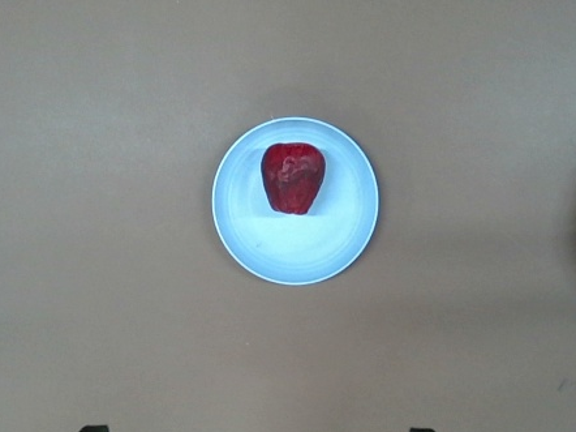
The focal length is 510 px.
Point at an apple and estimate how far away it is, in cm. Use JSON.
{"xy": [293, 176], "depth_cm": 55.4}
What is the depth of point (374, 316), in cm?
64.9
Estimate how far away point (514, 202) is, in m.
0.616
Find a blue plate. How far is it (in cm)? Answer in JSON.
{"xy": [313, 255], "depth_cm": 63.3}
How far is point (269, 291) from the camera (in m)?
0.650
